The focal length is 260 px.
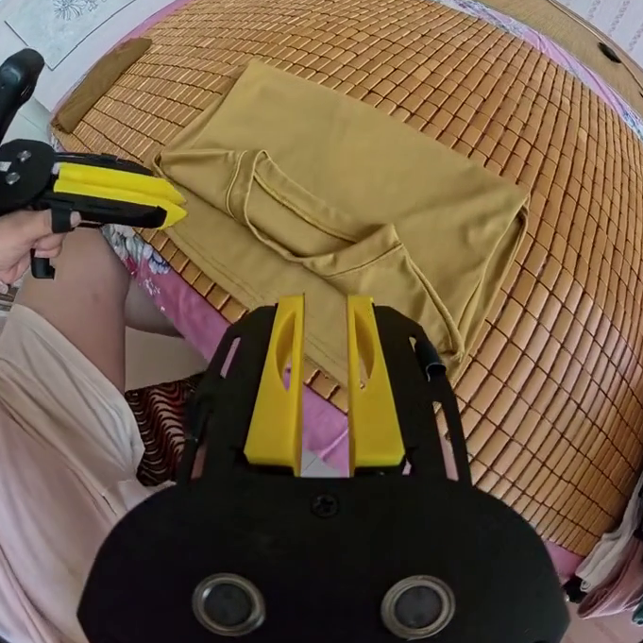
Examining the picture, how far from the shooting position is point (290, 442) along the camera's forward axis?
64 millimetres

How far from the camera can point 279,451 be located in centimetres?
6.2

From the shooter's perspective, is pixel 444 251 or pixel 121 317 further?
pixel 121 317

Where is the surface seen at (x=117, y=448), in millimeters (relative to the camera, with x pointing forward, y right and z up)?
(243, -242, -157)

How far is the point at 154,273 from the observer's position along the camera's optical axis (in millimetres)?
292

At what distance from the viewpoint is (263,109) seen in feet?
0.923

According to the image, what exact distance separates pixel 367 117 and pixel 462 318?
265mm

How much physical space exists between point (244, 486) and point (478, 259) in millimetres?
269

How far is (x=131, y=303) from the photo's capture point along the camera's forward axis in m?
0.398

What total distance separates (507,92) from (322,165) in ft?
1.162

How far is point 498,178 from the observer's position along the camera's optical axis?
226mm

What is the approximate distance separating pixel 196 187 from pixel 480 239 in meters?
0.328

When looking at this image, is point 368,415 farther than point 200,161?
No

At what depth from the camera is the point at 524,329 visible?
23.1cm

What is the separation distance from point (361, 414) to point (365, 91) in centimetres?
40.1

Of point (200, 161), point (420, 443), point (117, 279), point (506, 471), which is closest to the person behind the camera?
point (420, 443)

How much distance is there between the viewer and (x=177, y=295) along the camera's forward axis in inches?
11.16

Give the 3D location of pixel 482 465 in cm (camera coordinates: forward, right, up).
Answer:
(22.7, 16.7, -15.5)

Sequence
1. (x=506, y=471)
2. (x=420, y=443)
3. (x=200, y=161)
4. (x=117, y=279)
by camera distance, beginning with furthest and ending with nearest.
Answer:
(x=117, y=279), (x=200, y=161), (x=506, y=471), (x=420, y=443)

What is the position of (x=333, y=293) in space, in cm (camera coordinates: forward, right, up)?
(25.3, 1.2, 2.7)

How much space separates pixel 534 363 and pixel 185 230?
0.421m

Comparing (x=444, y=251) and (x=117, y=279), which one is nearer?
(x=444, y=251)

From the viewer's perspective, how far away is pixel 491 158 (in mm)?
253
